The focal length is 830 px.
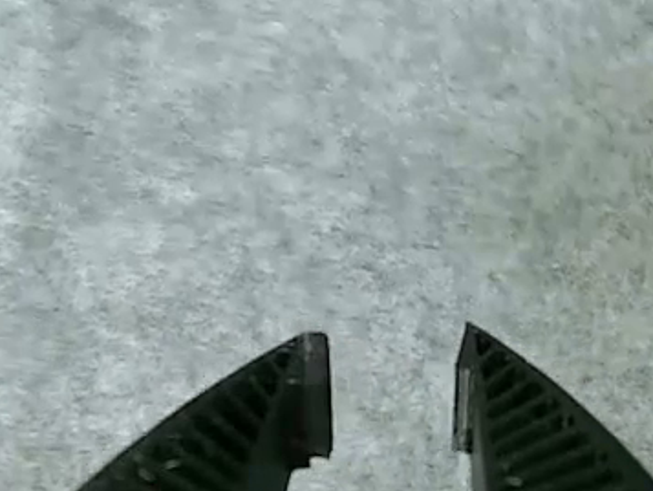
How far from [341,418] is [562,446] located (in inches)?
4.64

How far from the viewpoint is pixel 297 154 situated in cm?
21.3

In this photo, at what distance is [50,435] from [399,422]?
8.8 centimetres

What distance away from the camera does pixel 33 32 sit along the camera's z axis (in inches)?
8.29

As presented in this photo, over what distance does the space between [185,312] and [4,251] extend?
47 millimetres

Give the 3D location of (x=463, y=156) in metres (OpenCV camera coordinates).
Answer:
(0.036, -0.023, 0.214)

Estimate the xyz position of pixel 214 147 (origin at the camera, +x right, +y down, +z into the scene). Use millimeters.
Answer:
(-28, -25, 212)

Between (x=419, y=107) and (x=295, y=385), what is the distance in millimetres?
112

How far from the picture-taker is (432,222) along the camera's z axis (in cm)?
21.4

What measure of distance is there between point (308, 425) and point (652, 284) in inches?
5.12

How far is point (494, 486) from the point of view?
0.094m

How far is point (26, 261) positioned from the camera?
212mm

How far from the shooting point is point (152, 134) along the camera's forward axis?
0.212 meters

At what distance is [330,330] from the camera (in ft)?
0.704

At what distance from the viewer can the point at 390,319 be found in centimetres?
21.5

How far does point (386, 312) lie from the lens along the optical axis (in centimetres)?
21.5

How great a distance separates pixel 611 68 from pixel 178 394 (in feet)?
0.458

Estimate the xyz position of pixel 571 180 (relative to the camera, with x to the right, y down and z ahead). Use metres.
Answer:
(0.064, -0.017, 0.215)
